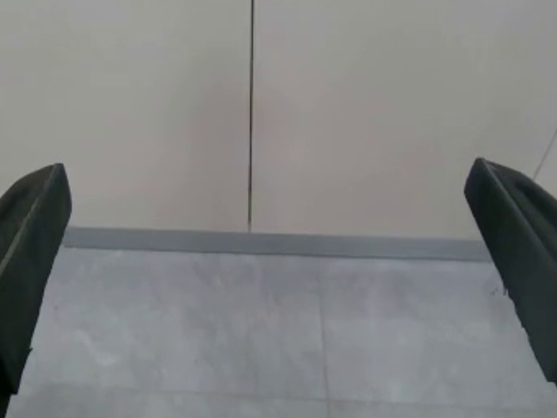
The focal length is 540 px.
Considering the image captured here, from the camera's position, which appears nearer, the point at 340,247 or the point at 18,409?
the point at 18,409

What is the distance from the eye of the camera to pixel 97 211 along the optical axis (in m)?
0.848

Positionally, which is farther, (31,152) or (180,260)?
(180,260)

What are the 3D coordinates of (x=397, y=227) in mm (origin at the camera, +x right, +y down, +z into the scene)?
(195, 30, 900)

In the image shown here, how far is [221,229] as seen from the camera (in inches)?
34.91

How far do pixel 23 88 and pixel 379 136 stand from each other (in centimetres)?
49.0

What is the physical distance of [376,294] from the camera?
3.149 feet

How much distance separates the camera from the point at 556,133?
760 mm

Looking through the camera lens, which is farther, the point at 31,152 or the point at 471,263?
the point at 471,263

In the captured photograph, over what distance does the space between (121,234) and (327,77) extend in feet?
1.566

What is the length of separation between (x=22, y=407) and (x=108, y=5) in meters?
0.597

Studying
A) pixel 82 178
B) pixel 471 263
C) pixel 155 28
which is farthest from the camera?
pixel 471 263

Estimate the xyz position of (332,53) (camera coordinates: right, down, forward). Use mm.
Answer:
(66, -194, 663)

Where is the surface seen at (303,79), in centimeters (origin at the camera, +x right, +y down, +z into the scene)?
(3.0, -16.8, 68.6)

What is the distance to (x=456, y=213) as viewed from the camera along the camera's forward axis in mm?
873

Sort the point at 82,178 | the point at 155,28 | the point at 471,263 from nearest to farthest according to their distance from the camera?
the point at 155,28
the point at 82,178
the point at 471,263

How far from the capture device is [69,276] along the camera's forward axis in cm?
92.9

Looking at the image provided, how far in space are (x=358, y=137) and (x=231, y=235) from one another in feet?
1.005

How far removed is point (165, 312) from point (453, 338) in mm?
485

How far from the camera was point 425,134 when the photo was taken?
758 mm

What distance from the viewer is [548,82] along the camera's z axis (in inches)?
27.59

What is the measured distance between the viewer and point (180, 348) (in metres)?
0.862

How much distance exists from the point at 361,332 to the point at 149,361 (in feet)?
1.163
